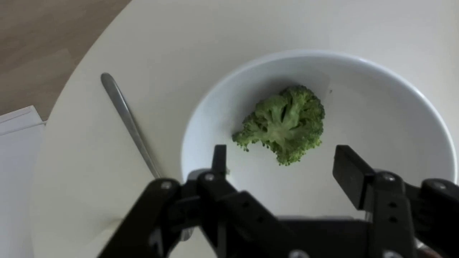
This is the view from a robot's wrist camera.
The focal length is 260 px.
Quick one: is the green broccoli at (283,125) under 30 millimeters wide?
nope
depth of the white bowl at (387,118)
~182 millimeters
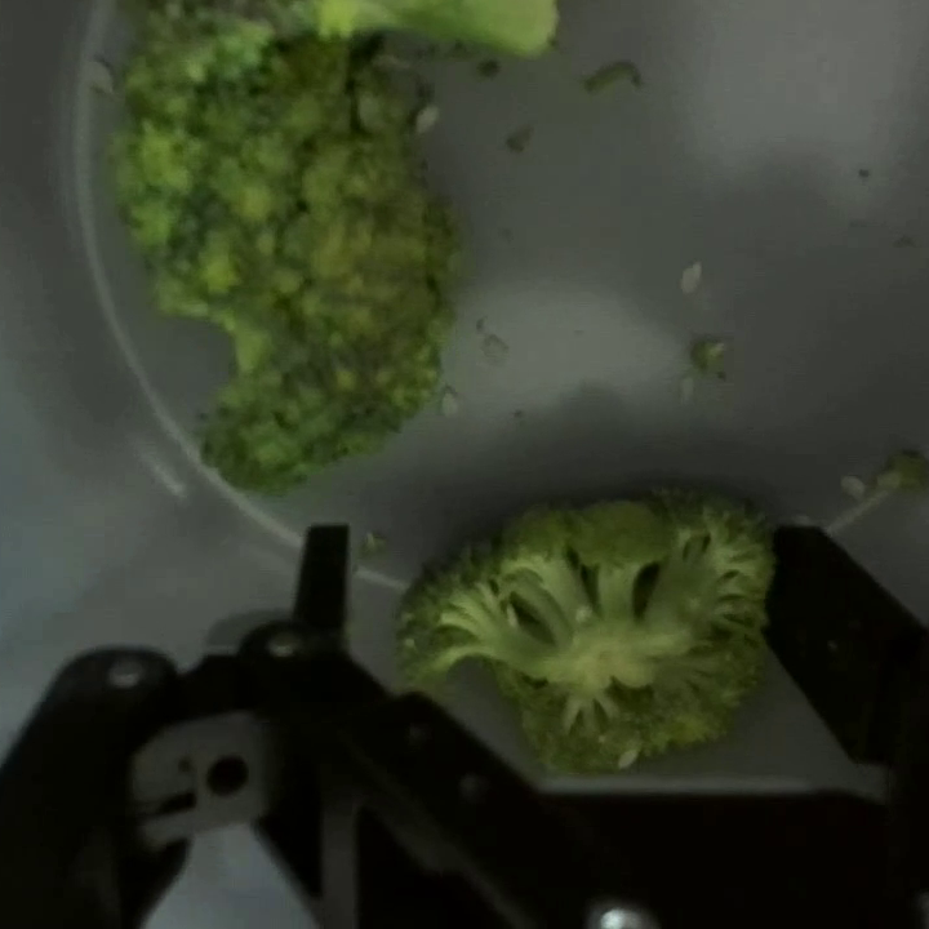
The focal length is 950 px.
Quick one: is the green broccoli floret at (605,632) under 100 millimeters wide?
yep
depth of the green broccoli floret at (605,632)
~165 millimeters
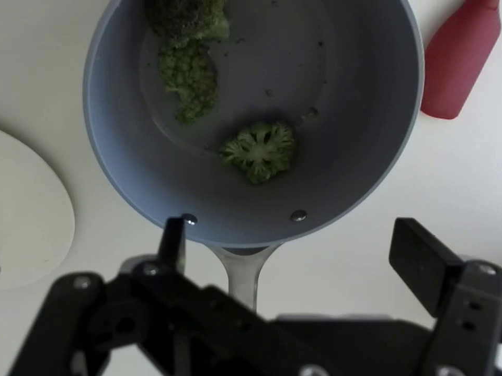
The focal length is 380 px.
Quick one: is the green floret at (260,152) under 110 millimeters wide?
yep
depth of the gray pot at (243,203)
~321 millimeters
